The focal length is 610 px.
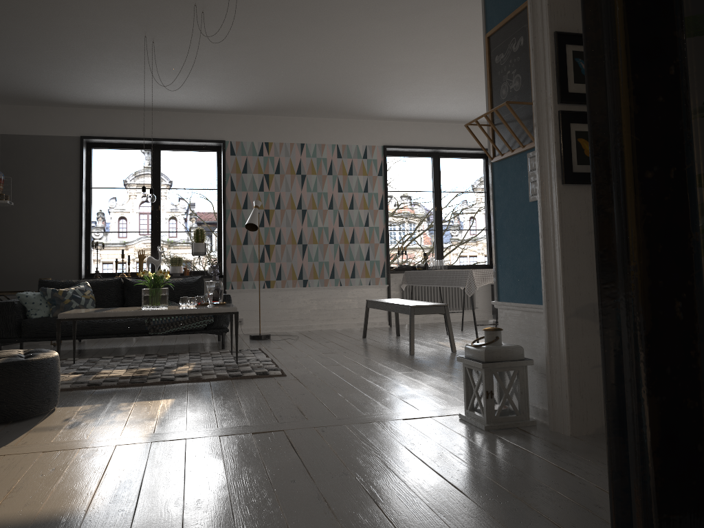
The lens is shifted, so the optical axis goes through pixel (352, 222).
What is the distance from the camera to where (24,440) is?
2990 millimetres

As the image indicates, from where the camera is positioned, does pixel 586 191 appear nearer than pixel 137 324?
Yes

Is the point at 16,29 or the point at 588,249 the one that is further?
the point at 16,29

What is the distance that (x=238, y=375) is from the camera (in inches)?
182

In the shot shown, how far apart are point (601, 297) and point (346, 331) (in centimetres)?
772

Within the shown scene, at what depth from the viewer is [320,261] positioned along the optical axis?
8526 millimetres

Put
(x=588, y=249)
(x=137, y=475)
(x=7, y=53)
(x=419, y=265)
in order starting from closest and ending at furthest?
(x=137, y=475) → (x=588, y=249) → (x=7, y=53) → (x=419, y=265)

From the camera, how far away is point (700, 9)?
548mm

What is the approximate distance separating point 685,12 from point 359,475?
2.17 m

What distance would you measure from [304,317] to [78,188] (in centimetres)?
339

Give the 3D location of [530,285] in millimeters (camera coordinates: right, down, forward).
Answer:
(937, 332, 3195)

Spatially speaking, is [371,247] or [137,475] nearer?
[137,475]

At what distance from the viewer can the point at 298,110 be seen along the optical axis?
8.27 meters

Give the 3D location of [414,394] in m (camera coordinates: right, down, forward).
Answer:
(0.39, 1.09, 3.85)

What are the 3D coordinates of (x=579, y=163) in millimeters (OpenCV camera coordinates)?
(1097, -282, 2937)

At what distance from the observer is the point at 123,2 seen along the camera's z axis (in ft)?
16.1

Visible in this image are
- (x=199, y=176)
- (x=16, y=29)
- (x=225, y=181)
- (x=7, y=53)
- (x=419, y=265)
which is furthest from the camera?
(x=199, y=176)

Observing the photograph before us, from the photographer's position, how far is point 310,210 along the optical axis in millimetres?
8556

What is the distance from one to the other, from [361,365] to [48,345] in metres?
4.31

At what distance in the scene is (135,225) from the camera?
37263mm

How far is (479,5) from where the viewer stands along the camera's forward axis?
5117mm

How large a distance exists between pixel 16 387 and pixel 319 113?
19.1 feet

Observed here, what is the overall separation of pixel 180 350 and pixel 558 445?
186 inches
